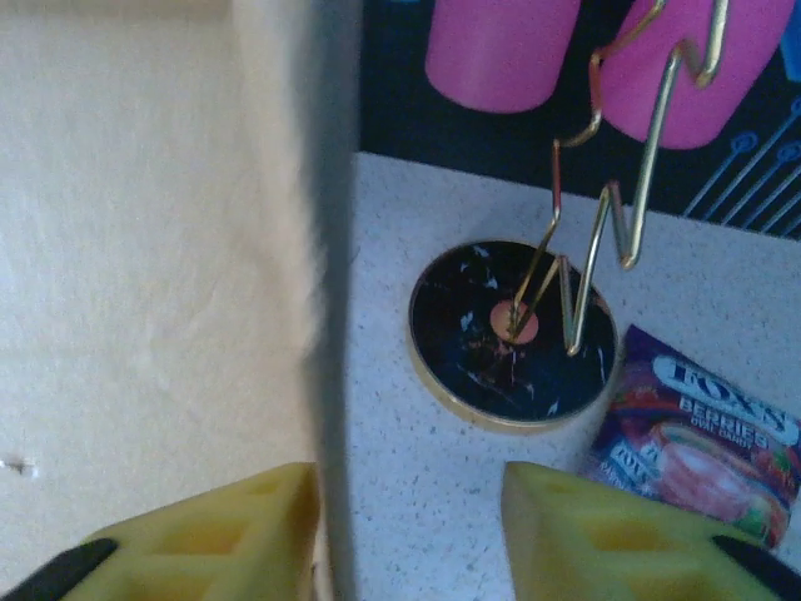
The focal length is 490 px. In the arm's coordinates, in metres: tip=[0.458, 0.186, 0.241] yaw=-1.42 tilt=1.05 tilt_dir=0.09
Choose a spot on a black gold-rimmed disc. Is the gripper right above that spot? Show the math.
Black gold-rimmed disc: at (527, 387)
Where the gripper would land: (369, 582)
Offset right in the picture ~ 0.101 m
Offset up in the picture ~ 0.115 m
Picture right, in the arm's axes = (cos(yaw), sin(yaw)) = (cos(-1.42), sin(-1.42)) = (0.150, -0.989)
Picture up, in the arm's axes = (-sin(yaw), cos(yaw)) = (0.989, 0.150)
Move = offset right * picture right + offset up * picture up = 0.101 * (0.150, -0.989) + 0.115 * (0.989, 0.150) = (0.129, -0.083) m
Goal = tip + move = (0.458, 0.186) + (0.129, -0.083) = (0.587, 0.103) m
Distance to move = sqrt(0.129**2 + (-0.083)**2) = 0.153 m
Lined up (within 0.02 m)? 0.153 >= 0.02, so no
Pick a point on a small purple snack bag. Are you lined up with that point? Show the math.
Small purple snack bag: at (685, 441)
Where the gripper would land: (369, 582)
Offset right in the picture ~ 0.189 m
Offset up in the picture ~ 0.072 m
Picture right, in the arm's axes = (cos(yaw), sin(yaw)) = (cos(-1.42), sin(-1.42)) = (0.150, -0.989)
Picture up, in the arm's axes = (-sin(yaw), cos(yaw)) = (0.989, 0.150)
Move = offset right * picture right + offset up * picture up = 0.189 * (0.150, -0.989) + 0.072 * (0.989, 0.150) = (0.100, -0.176) m
Goal = tip + move = (0.458, 0.186) + (0.100, -0.176) = (0.558, 0.010) m
Distance to move = sqrt(0.100**2 + (-0.176)**2) = 0.202 m
Lined up (within 0.02 m)? 0.202 >= 0.02, so no
